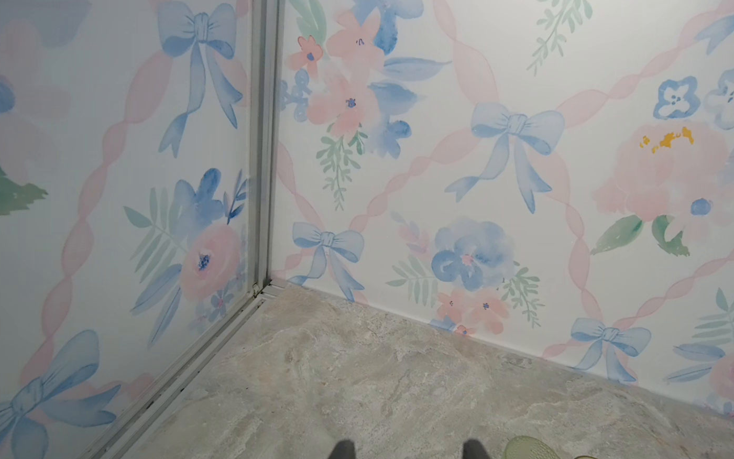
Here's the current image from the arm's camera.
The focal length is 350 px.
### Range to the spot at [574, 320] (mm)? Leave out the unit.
623

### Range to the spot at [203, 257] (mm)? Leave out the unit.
588

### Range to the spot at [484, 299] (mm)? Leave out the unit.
657

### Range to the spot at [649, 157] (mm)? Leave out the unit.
508

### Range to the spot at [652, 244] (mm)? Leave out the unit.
544

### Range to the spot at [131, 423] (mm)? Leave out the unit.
481

